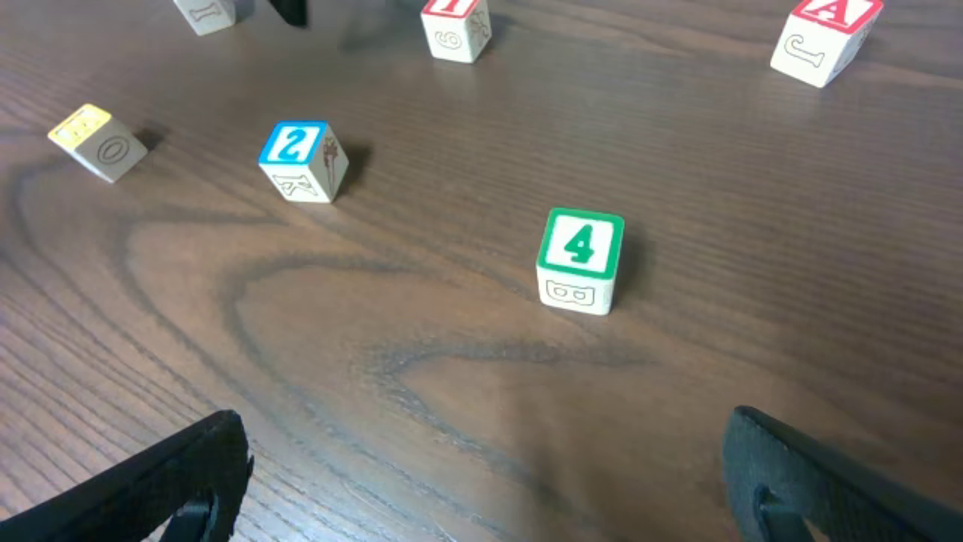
Check whether the width of the block at pixel (577, 268) is under 66 millimetres. Format: JSON Answer: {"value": true}
How far does the block at pixel (577, 268) lie from the point of view of this shot? In millimeters, please. Format: JSON Answer: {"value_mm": 183}
The block at pixel (577, 268) — real length? In millimeters, please. Format: JSON Answer: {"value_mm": 41}
